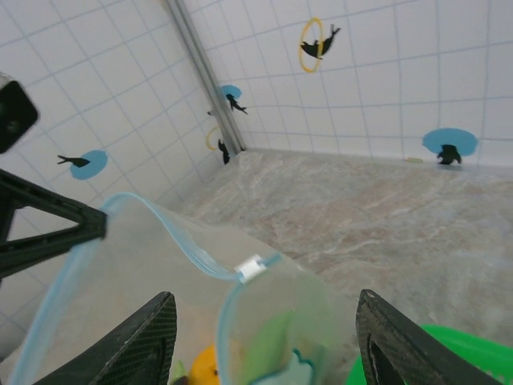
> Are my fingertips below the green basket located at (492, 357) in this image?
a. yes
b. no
b
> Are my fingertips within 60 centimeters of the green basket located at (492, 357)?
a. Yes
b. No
a
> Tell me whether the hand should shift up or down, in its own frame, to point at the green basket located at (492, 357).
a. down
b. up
a
